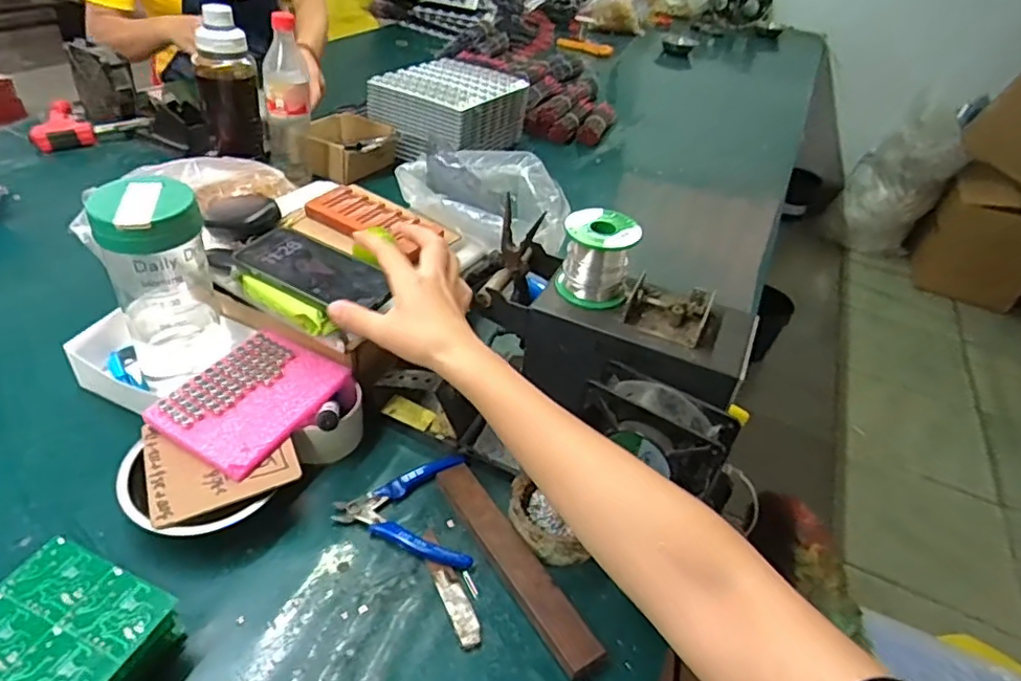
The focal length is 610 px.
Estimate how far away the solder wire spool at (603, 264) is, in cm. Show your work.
Edges: (607, 209), (585, 308)
True size ≈ 9.0 cm
Apparent size = sqrt((607 - 585)^2 + (308 - 209)^2) = 101 px
Distance = focal length * true size / apparent size = 610 * 9.0 / 101 = 54.4 cm
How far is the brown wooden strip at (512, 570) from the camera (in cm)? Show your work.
Edges: (449, 471), (592, 672)
True size ≈ 19.7 cm
Apparent size = sqrt((592 - 449)^2 + (672 - 471)^2) = 247 px
Distance = focal length * true size / apparent size = 610 * 19.7 / 247 = 48.7 cm
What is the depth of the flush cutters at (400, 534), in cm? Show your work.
Edges: (336, 504), (473, 563)
True size ≈ 12.7 cm
Apparent size = sqrt((473 - 336)^2 + (563 - 504)^2) = 149 px
Distance = focal length * true size / apparent size = 610 * 12.7 / 149 = 52.0 cm
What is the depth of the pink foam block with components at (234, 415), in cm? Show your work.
Edges: (142, 414), (351, 377)
True size ≈ 18.7 cm
Apparent size = sqrt((351 - 142)^2 + (414 - 377)^2) = 212 px
Distance = focal length * true size / apparent size = 610 * 18.7 / 212 = 53.8 cm
